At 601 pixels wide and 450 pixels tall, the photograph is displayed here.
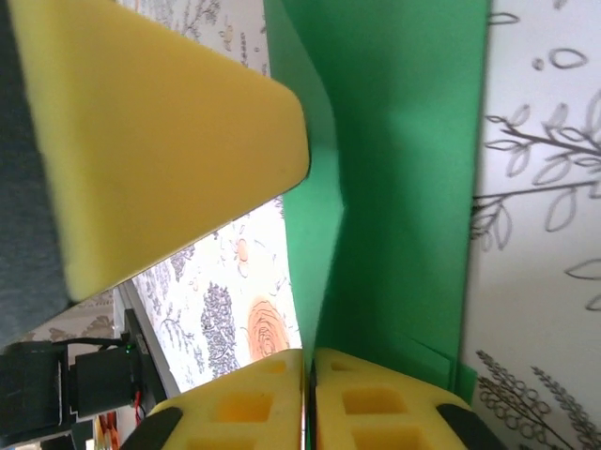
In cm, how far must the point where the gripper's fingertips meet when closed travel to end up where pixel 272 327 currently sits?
5.3

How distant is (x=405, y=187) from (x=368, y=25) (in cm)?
4.0

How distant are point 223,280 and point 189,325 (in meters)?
0.08

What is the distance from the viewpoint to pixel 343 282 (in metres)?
0.10

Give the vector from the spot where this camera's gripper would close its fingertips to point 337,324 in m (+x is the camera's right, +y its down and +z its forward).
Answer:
(0.008, -0.008, 0.010)

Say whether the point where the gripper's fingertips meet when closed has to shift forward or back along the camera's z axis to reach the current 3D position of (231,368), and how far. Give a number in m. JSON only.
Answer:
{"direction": "forward", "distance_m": 0.092}

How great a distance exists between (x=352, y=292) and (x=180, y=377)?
231 mm

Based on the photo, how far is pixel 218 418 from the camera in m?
0.06

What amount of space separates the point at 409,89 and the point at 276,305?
0.305ft

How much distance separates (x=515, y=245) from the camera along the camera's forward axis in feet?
0.21

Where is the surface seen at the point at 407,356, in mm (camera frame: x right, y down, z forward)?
(24, 31, 84)

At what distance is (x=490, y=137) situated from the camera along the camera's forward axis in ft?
0.22

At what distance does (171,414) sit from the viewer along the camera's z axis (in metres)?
0.06

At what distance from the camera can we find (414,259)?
81mm

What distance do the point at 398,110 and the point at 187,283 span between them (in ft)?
0.68

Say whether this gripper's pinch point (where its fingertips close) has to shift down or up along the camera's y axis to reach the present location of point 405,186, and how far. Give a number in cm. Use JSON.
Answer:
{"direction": "up", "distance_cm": 4.4}

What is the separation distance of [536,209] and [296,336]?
9.1cm

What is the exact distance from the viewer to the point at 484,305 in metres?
0.07

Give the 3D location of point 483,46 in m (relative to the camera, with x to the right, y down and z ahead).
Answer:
(0.033, -0.033, 0.067)

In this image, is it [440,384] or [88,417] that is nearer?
[440,384]

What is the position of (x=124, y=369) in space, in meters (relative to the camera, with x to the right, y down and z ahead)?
(-0.187, 0.152, 0.380)

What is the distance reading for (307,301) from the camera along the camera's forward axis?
11.3 centimetres

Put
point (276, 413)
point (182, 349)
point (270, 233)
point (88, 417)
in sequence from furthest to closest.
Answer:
point (88, 417), point (182, 349), point (270, 233), point (276, 413)

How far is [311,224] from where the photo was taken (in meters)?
0.11

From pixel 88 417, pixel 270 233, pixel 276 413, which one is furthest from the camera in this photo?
pixel 88 417

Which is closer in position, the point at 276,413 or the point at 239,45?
the point at 276,413

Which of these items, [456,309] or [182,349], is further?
[182,349]
